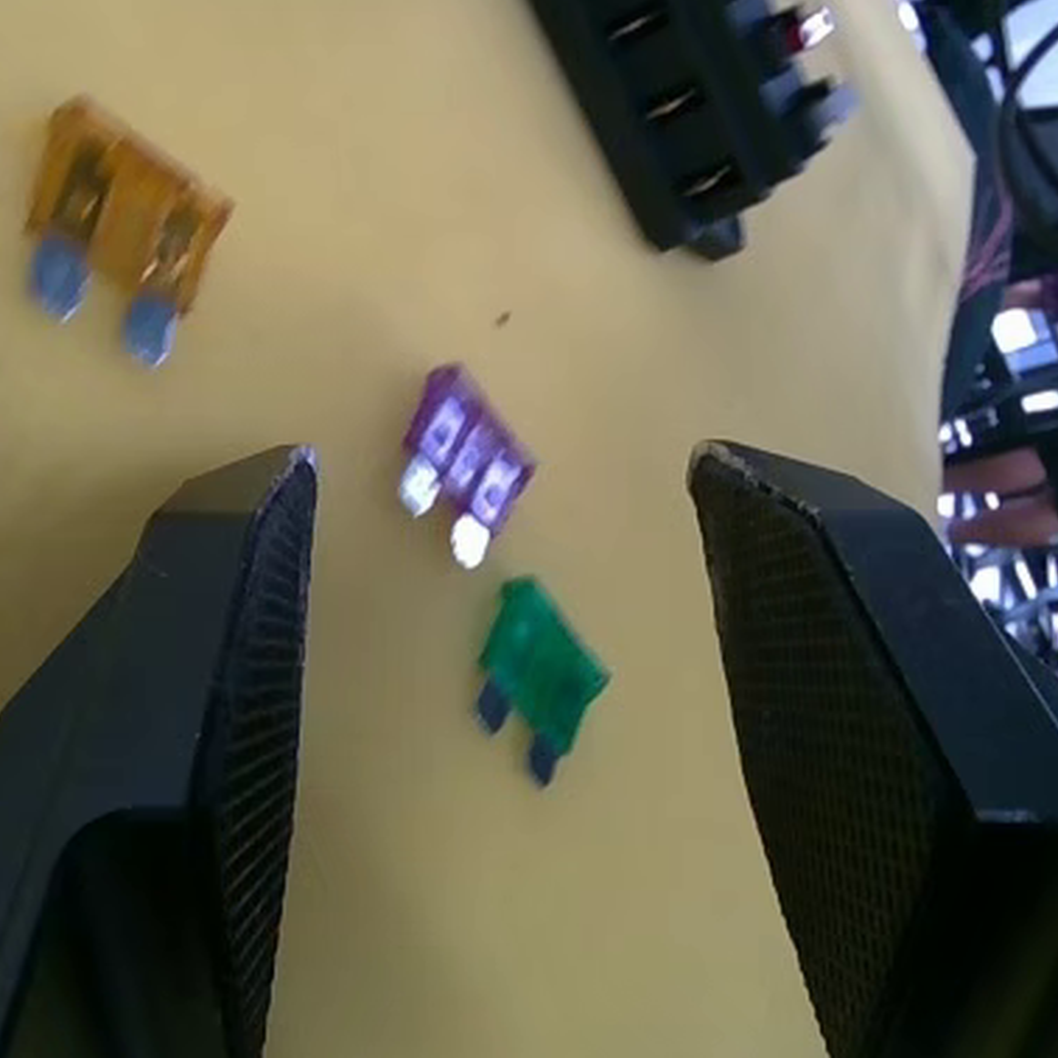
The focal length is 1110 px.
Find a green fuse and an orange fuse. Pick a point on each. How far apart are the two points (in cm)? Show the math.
Green fuse: pixel (541, 673), depth: about 13.4 cm
Orange fuse: pixel (121, 225), depth: about 10.2 cm
Gap in the image plane: about 6.5 cm
Depth gap = 13.4 - 10.2 = 3.2 cm
Total distance = sqrt(gap in the image plane^2 + depth gap^2) = sqrt(6.5^2 + 3.2^2) = 7.2 cm
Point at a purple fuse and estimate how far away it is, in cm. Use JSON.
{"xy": [468, 457], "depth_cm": 13.4}
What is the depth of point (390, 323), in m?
0.135
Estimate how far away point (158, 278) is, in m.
0.104
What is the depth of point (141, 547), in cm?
7.3
